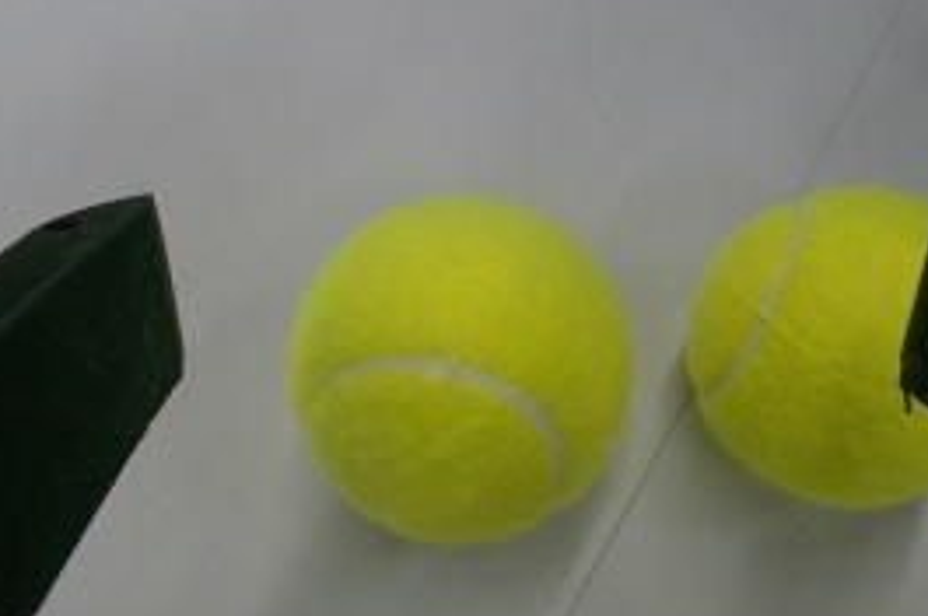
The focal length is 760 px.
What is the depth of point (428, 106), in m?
0.21
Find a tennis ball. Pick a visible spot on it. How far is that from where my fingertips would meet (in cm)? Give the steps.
Where the fingertips would meet: at (526, 258), depth ≈ 10.8 cm
Tennis ball: at (460, 351), depth ≈ 12.0 cm
Forward = object depth - fingertip depth = 12.0 - 10.8 = 1.2 cm
Right of the fingertips ≈ -1.0 cm
Down from the fingertips ≈ 1.4 cm
Total distance = √(forward² + right² + down²) = √(1.2² + (-1.0)² + 1.4²) = 2.1 cm
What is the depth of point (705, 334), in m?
0.16
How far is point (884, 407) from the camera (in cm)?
13.3
